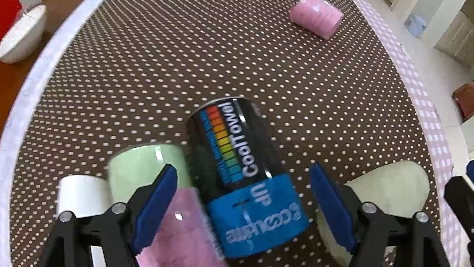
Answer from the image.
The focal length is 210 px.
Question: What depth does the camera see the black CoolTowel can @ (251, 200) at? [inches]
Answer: About 4.6 inches.

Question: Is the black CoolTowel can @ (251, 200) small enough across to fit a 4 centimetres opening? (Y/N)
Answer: N

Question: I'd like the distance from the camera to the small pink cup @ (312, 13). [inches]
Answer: Depth: 10.5 inches.

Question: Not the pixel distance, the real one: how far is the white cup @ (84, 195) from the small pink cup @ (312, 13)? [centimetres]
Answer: Approximately 34.4 centimetres.

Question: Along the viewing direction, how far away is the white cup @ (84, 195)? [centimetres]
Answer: The depth is 11.2 centimetres.

